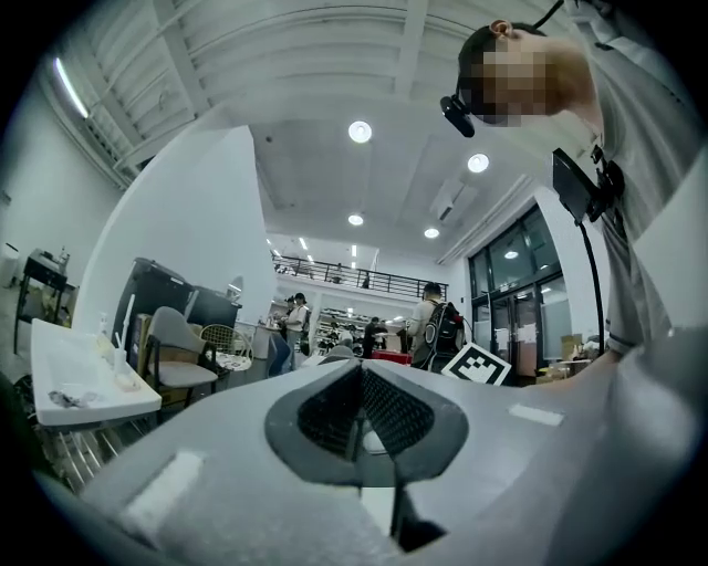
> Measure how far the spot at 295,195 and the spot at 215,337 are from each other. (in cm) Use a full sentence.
The estimated distance from the spot at 215,337 to the spot at 295,195 is 608.2cm.
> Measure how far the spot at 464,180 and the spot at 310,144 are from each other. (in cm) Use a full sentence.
The estimated distance from the spot at 310,144 to the spot at 464,180 is 475.2cm.
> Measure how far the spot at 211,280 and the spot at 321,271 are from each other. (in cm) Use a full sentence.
The estimated distance from the spot at 321,271 to the spot at 211,280 is 498.5cm.
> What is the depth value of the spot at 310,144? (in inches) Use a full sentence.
The camera is separated from the spot at 310,144 by 158.2in.
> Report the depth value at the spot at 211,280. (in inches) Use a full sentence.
The depth of the spot at 211,280 is 80.5in.
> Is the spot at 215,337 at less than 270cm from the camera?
Yep
